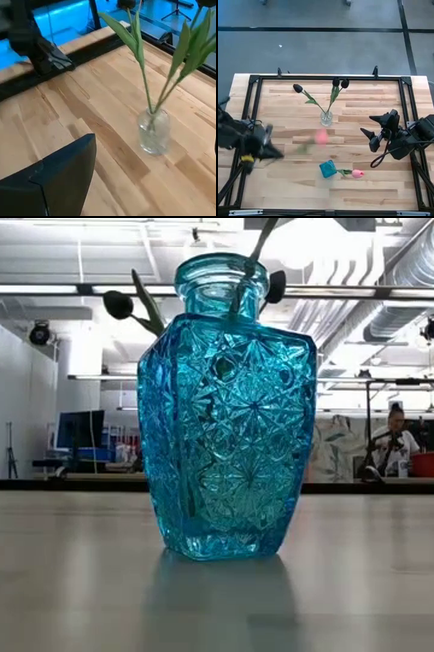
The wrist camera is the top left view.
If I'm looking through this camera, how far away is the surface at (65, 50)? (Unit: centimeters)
~81.0cm

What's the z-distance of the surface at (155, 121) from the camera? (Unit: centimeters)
~37.8cm

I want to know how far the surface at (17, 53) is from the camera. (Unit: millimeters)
~611mm

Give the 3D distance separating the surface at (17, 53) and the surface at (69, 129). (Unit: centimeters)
~26.7cm

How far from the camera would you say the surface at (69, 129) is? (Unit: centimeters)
~53.3cm

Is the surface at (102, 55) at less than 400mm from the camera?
no

